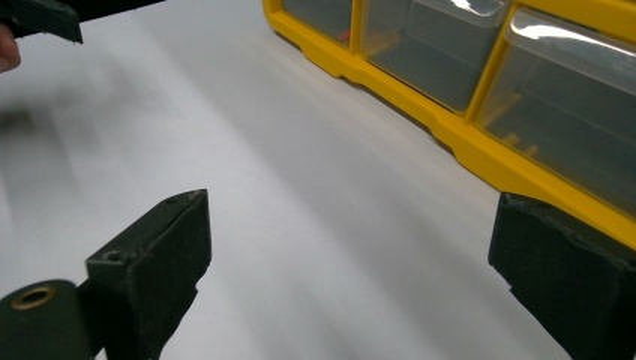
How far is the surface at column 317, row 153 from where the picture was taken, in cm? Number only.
25.0
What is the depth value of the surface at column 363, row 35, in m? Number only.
0.277
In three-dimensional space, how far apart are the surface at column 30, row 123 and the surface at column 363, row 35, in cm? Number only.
30.0
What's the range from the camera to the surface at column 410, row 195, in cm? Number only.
22.3
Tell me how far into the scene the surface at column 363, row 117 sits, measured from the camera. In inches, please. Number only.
10.9
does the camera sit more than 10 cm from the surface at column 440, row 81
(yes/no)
yes
